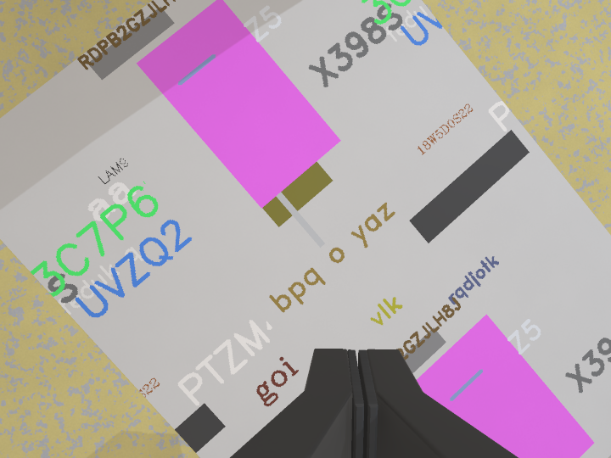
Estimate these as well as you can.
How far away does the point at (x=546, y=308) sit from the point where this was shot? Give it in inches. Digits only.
8.7
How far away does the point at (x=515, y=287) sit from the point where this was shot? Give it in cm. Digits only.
21.9
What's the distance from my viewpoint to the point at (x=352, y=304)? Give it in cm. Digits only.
21.0
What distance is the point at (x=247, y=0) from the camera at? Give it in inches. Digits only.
8.1
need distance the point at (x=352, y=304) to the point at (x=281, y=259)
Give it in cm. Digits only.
3.8
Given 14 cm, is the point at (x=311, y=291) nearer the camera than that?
no
